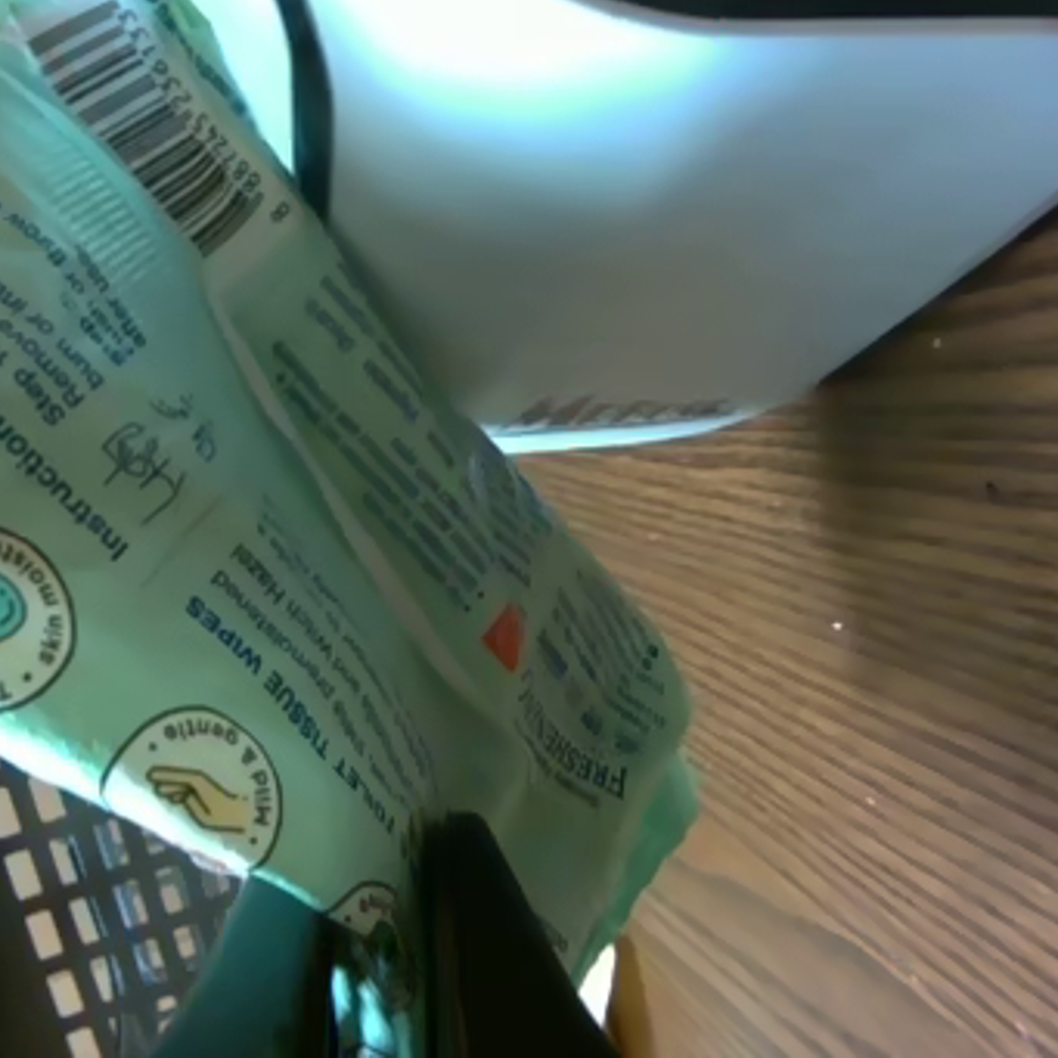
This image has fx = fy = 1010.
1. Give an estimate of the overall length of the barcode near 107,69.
close to 0.021m
